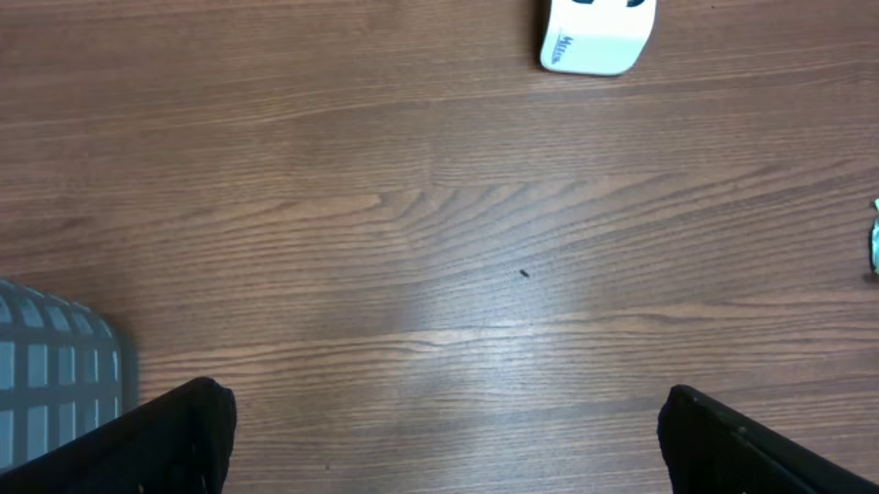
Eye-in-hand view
how far left right up down to get on the white scanner
Use cm. Reply in plain English. That's 14 cm right and 7 cm up.
The gripper tips — how far from the grey basket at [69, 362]? Use cm. Reply in plain English. I'd put it at 28 cm.
How much does the wrist need to advance for the fingertips to be even with the white scanner? Use cm. Reply in plain English. 35 cm along the approach axis.
